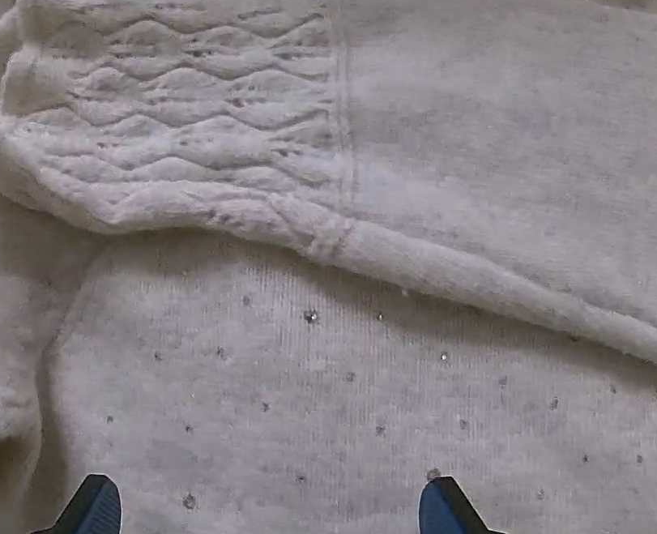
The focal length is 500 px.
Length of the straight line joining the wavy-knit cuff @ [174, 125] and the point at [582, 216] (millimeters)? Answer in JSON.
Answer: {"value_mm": 120}
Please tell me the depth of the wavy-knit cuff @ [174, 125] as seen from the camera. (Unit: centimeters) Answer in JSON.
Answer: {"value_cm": 13.8}
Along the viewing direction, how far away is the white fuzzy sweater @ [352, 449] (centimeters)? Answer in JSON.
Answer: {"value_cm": 11.4}
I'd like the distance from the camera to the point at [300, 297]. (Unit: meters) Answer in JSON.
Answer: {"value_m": 0.125}
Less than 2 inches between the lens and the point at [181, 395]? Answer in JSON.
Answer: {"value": false}
